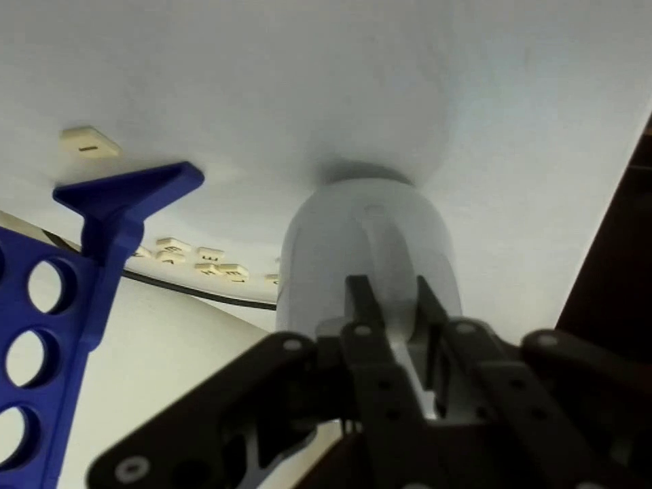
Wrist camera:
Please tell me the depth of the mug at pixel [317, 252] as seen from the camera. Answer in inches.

7.3

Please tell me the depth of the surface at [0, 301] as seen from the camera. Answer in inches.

7.3

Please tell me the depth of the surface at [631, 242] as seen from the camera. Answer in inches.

43.1

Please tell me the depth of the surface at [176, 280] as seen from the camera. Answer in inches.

17.1

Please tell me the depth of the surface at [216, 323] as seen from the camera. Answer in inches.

26.3

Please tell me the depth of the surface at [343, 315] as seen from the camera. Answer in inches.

6.7

